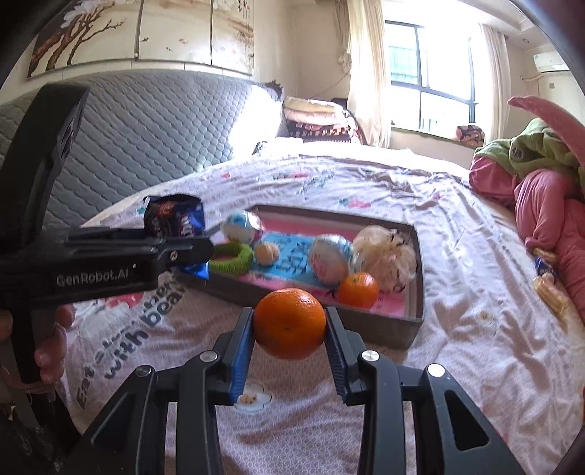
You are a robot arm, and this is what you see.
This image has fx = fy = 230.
(1) In a mirror-image copy of this picture, where would the orange at pixel (289,322) be relative to the dark blue glossy snack packet at pixel (173,215): right or left?
Solution: left
(2) Suppose the image is rotated so its right edge becomes the top edge. Would the dark blue glossy snack packet at pixel (173,215) be above or below the orange at pixel (289,322)?
Solution: below
(3) If the shallow dark-rimmed cardboard box at pixel (395,332) swapped spots with whatever lies at the centre of the frame, would the centre item head left or right?
Solution: right
(4) Cropping away the half of the image with the part of the grey quilted headboard at pixel (157,126), which half would be kept, right or left?
Solution: right
